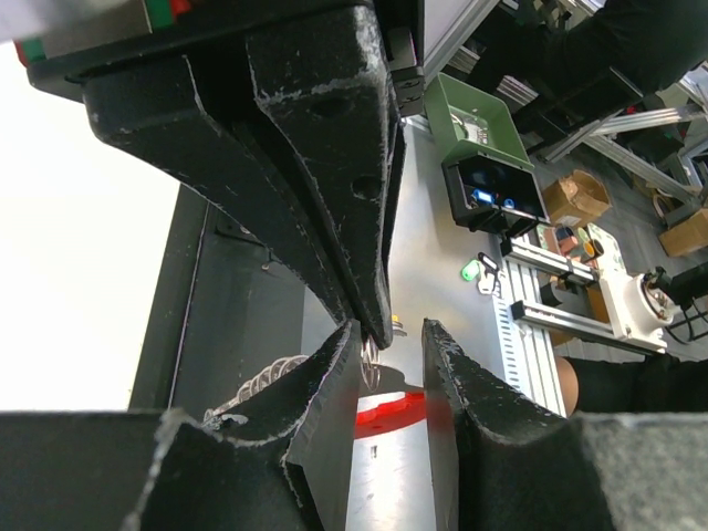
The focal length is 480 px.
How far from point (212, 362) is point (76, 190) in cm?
22.9

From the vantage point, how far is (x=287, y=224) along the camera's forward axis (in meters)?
0.130

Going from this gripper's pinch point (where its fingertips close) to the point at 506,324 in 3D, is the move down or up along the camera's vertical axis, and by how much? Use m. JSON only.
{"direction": "down", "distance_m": 0.078}

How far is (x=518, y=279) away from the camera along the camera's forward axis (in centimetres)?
83.8

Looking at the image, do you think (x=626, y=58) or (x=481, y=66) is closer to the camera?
(x=626, y=58)

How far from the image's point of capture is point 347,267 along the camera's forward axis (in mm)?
146

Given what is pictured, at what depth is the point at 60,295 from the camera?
18.63 inches

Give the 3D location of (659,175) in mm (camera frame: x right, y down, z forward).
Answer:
(2152, -637, 3172)

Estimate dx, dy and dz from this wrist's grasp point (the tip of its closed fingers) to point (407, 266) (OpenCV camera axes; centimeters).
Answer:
(6.9, -1.9, 56.7)

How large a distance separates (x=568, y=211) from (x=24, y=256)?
8.127 ft

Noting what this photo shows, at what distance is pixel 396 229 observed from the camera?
2.422ft

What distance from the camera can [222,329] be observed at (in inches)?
21.04

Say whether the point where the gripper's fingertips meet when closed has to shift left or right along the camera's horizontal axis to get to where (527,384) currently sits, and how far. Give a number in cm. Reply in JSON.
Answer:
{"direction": "right", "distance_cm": 26.1}

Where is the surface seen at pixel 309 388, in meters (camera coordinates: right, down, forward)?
(-0.008, 0.023, 0.090)

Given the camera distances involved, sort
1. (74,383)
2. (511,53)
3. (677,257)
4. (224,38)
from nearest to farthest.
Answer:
1. (224,38)
2. (74,383)
3. (511,53)
4. (677,257)

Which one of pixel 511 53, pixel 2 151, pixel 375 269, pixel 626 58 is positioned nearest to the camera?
pixel 375 269

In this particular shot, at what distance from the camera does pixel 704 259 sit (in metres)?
3.351

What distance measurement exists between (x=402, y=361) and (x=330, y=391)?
0.557 m

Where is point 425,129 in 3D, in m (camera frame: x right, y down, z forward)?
(0.136, -0.255, 0.897)

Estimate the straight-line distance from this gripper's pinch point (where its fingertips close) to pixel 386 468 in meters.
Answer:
0.456

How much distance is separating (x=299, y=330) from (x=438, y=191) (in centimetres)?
39.0

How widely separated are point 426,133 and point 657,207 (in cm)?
343.9

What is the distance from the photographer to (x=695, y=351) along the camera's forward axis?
9.240 feet

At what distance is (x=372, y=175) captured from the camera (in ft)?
0.385

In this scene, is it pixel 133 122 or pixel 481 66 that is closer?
pixel 133 122

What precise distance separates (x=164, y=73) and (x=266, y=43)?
19 millimetres
